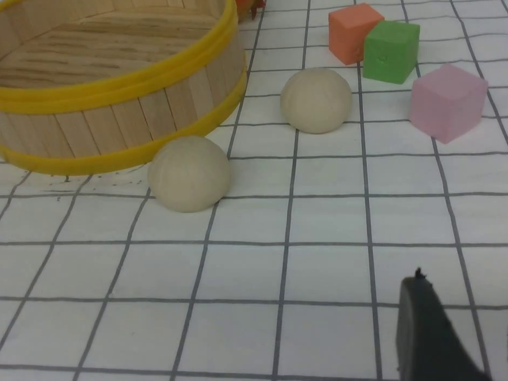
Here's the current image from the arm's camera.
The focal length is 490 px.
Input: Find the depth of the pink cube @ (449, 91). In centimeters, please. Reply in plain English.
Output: The distance from the camera to the pink cube @ (449, 91) is 32.0 cm.
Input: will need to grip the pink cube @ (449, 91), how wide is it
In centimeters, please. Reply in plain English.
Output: A grasp on the pink cube @ (449, 91) requires a jaw opening of about 5.1 cm.
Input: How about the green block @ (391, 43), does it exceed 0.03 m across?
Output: Yep
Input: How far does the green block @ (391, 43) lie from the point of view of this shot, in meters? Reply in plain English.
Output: Looking through the camera, the green block @ (391, 43) is about 0.375 m away.
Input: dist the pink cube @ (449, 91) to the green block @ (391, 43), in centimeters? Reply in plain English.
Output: Measured in 3D, the distance from the pink cube @ (449, 91) to the green block @ (391, 43) is 7.8 cm.
